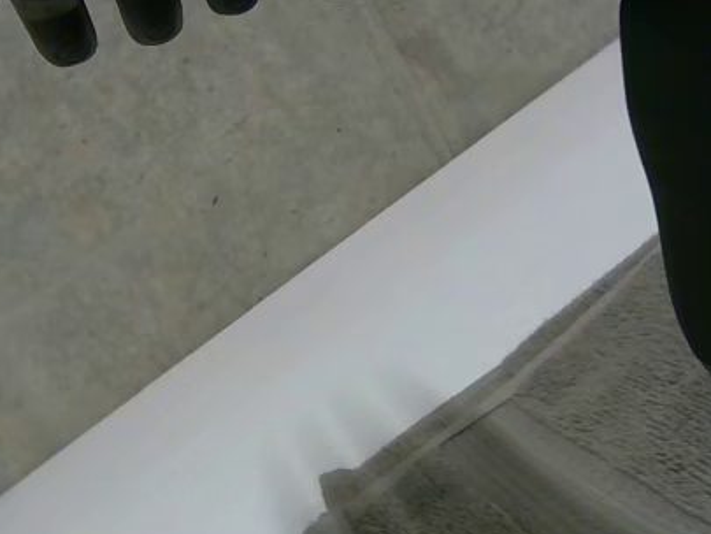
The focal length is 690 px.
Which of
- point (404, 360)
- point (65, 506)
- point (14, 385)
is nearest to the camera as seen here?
point (404, 360)

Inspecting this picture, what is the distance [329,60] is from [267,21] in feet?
0.207

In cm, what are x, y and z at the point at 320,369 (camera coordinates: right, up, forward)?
(-2.2, -6.5, 44.1)

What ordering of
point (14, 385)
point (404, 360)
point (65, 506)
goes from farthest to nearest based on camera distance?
point (14, 385)
point (65, 506)
point (404, 360)

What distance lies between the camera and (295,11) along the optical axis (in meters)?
0.600

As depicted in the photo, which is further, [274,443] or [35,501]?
[35,501]

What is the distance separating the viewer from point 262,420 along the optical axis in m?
0.429

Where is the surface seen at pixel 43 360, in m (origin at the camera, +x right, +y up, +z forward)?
(-0.268, -0.080, 0.595)

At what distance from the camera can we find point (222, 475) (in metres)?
0.400

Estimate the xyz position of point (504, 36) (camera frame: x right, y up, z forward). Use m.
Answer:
(0.145, 0.225, 0.664)

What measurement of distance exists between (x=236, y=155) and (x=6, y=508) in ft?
1.150

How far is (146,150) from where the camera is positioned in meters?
0.586

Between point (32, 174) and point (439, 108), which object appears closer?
point (32, 174)

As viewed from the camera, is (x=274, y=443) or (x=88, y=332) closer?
(x=274, y=443)

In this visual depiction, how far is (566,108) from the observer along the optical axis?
597mm

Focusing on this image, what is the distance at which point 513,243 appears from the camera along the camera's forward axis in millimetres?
431

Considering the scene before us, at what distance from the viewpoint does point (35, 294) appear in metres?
0.583

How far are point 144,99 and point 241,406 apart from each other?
27.9 cm

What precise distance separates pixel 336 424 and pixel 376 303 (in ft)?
0.409

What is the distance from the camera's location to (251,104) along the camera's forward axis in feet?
1.984

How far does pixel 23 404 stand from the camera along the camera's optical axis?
597mm

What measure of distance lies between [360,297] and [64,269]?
263 mm

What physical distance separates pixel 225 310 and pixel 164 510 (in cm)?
25.0
